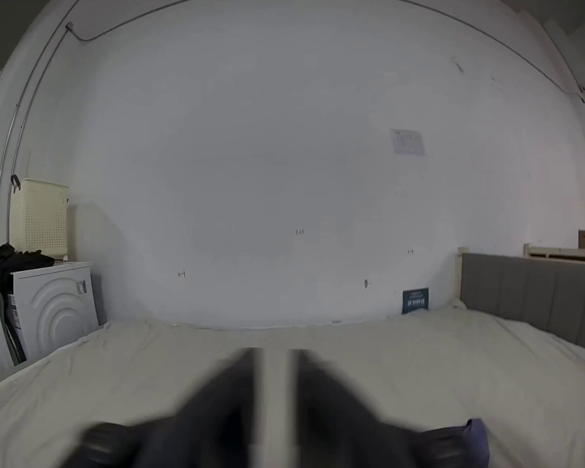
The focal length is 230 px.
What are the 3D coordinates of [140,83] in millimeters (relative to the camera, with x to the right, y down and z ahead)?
(-1028, -1079, 1146)

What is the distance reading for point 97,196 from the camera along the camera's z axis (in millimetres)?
1126

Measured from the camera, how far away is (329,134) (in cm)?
117.7

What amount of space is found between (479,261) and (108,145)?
231.3cm

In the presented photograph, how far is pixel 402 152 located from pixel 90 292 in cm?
199.3

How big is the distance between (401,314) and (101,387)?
137.8 centimetres

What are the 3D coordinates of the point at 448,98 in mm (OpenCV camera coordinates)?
(1109, -976, 1215)

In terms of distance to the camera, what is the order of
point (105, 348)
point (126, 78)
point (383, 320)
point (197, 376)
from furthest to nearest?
point (126, 78) > point (383, 320) > point (105, 348) > point (197, 376)

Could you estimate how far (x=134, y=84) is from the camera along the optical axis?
3.756 feet

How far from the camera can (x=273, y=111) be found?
1.170m

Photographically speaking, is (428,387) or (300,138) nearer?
(428,387)

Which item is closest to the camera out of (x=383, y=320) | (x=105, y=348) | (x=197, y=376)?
(x=197, y=376)

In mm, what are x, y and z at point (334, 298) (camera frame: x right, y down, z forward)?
(221, 330, 1146)

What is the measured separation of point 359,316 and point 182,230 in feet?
3.454

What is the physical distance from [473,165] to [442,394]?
4.748ft

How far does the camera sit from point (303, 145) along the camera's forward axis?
117.0 cm

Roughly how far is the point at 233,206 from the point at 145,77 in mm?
1205

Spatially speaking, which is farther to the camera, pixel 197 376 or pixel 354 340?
pixel 354 340

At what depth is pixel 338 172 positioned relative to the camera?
46.16 inches

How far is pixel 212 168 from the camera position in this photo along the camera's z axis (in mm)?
1150

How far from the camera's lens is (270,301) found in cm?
113.4

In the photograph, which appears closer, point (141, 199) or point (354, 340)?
point (354, 340)

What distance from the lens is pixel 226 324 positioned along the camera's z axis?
44.13 inches
